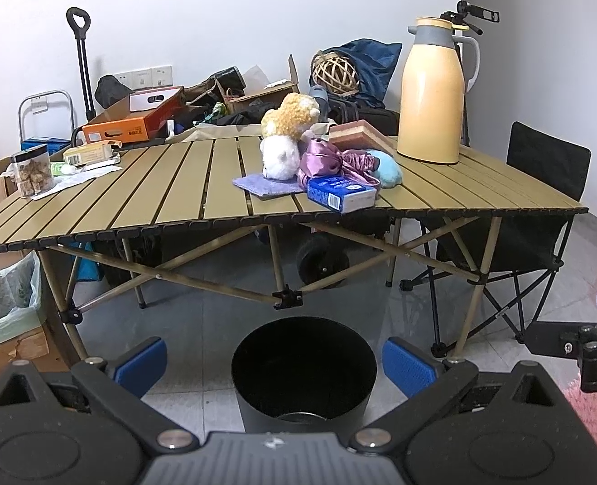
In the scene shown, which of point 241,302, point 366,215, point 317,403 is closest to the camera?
point 366,215

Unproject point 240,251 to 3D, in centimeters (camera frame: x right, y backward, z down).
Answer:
(-22.8, -132.6, 3.3)

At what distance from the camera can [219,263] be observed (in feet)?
4.092

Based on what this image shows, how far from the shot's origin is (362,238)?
20.48 inches

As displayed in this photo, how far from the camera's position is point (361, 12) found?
1237 millimetres

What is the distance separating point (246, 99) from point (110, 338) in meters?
0.823

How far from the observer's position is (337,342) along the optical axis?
0.564 metres

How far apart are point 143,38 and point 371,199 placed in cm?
129.4

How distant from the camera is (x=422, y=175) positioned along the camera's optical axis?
57.7 cm

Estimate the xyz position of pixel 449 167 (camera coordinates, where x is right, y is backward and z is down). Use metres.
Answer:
(0.310, -0.635, -0.154)

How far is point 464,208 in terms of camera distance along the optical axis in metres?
0.440

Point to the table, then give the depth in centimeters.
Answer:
[169, 199], 45.4 centimeters

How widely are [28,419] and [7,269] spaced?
804 mm

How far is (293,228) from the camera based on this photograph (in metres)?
1.505

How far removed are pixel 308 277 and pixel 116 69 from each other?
1.166 meters

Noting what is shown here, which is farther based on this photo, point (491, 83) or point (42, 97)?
point (491, 83)

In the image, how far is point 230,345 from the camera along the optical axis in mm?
872

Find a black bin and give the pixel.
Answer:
(304, 373)

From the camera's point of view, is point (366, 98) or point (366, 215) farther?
point (366, 98)

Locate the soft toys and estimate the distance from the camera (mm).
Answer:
[289, 136], 486 mm
